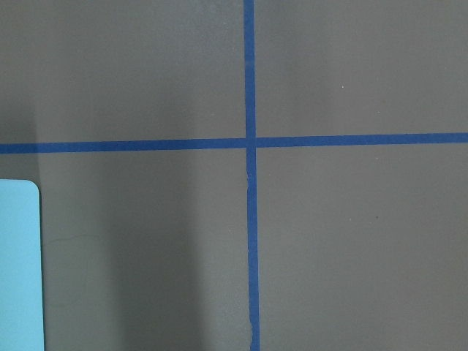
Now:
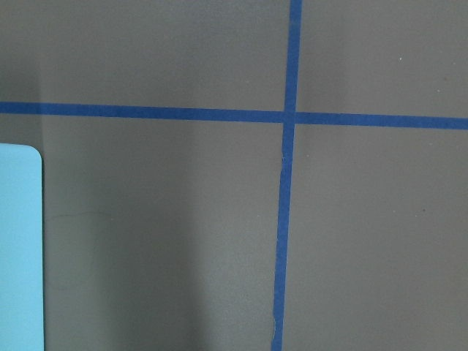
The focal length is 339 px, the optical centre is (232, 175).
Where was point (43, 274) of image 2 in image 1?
[42, 294]
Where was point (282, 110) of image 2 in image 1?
[244, 136]
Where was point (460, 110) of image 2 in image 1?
[399, 127]
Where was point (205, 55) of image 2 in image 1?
[175, 95]
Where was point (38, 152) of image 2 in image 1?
[35, 185]
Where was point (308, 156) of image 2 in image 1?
[270, 175]
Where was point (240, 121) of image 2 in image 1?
[208, 148]
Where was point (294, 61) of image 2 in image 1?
[251, 94]
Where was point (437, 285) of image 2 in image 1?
[397, 284]
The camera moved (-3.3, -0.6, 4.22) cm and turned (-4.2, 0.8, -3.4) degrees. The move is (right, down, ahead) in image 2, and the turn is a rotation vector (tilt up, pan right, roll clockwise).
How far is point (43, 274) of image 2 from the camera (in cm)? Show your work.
Same point in image 1: (42, 294)
Lens distortion: small
With the camera's turn undone = (42, 294) rotated by (4.2, -0.8, 3.4) degrees = (34, 256)
Shift in y = 256 - 274 = -18 px
Pixels from centre = 256 - 175 = 81 px
Depth = (focal length × move down - pixels from centre × move ahead) / shift = (339 × (-0.6) - 81 × 4.22) / (-18) = (-203.4 - 341.82) / (-18) = -545.22 / (-18) = 30.3 cm
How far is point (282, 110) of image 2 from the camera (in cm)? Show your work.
Same point in image 1: (244, 136)
Lens distortion: small
With the camera's turn undone = (244, 136) rotated by (4.2, -0.8, 3.4) degrees = (242, 111)
Shift in x = 242 - 282 = -40 px
Pixels from centre = 242 - 232 = 10 px
Depth = (focal length × move right - pixels from centre × move ahead) / shift = (339 × (-3.3) - 10 × 4.22) / (-40) = (-1118.7 - 42.2) / (-40) = -1160.9 / (-40) = 29.0 cm
